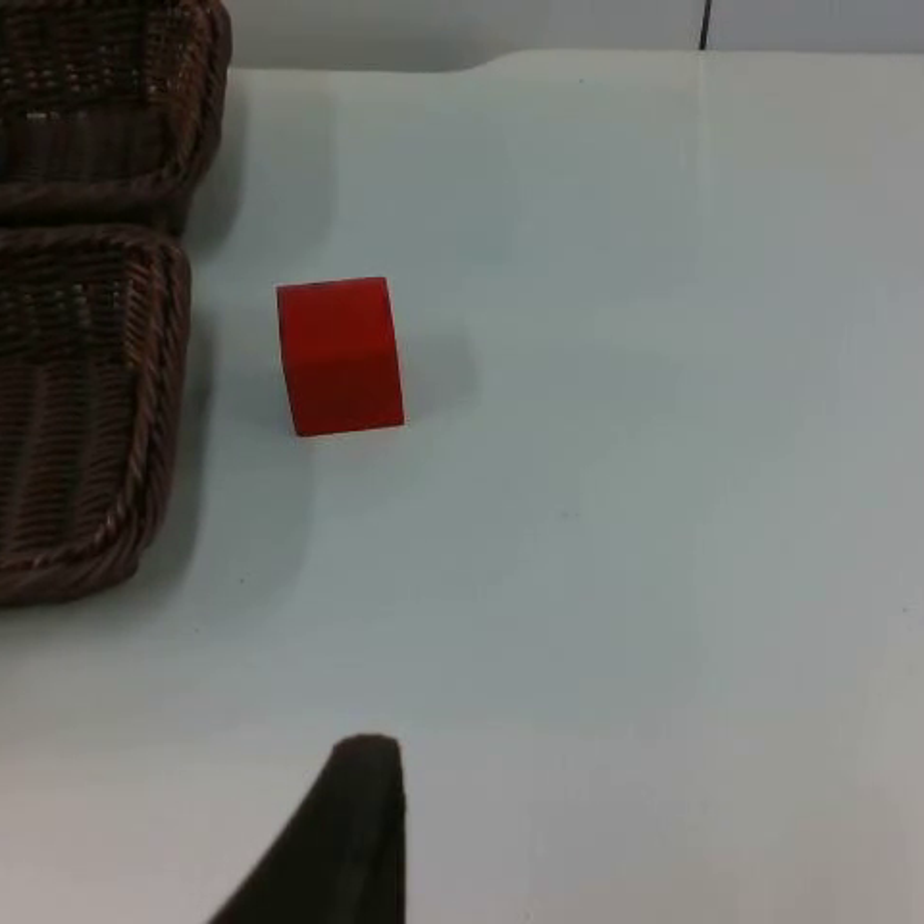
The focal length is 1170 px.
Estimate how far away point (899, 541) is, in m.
0.48
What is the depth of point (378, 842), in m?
0.09
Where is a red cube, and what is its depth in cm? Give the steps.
Position in the image: (337, 337)
Opposite edges: (331, 282), (348, 429)
Apparent span = √((348 - 331)² + (429 - 282)²) = 148 px
True span ≈ 6.5 cm
Distance = focal length × true span / apparent span = 1170 × 6.5 / 148 = 51.4 cm
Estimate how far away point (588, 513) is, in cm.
49.4
